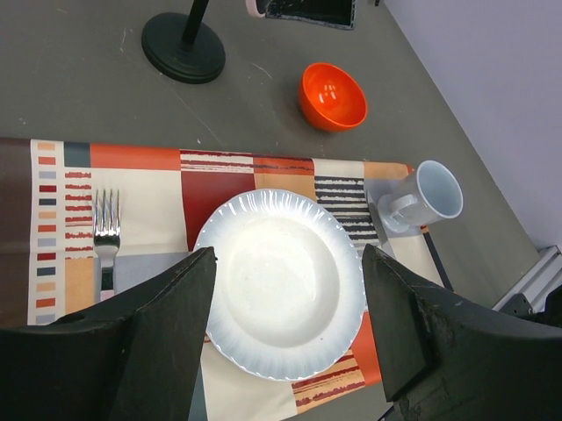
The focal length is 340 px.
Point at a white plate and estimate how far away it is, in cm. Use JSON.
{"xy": [287, 307], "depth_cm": 39.3}
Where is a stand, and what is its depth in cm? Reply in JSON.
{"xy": [182, 47], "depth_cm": 46.0}
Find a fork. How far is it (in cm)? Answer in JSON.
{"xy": [106, 210], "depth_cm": 35.3}
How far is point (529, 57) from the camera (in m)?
0.673
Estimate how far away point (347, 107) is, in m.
0.533
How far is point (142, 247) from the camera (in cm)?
35.6
